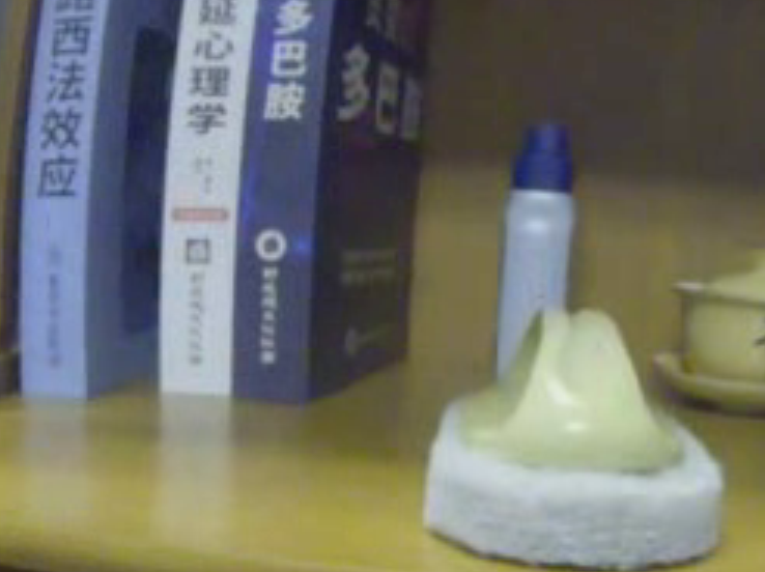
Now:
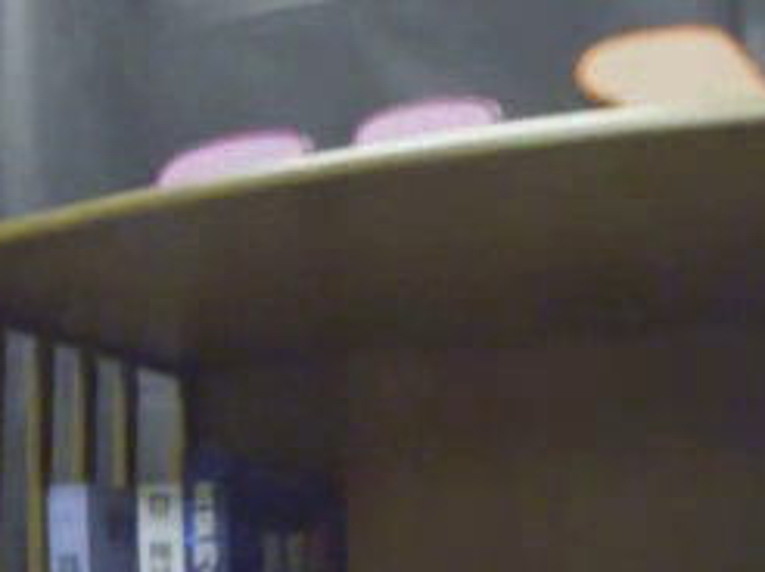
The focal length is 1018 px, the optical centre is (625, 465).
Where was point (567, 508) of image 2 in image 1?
[742, 33]
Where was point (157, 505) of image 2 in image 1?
out of view
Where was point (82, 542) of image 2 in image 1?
out of view
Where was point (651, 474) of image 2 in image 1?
out of view
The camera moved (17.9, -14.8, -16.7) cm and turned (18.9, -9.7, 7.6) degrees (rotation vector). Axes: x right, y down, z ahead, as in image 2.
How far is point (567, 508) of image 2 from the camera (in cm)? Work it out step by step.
Match in image 1: (742, 33)
Lens distortion: too large to triangulate
Depth by eye: about 75.0 cm
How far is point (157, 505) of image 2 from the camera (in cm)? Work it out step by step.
Match in image 1: out of view, so can't triangulate
Depth by eye: about 62.0 cm
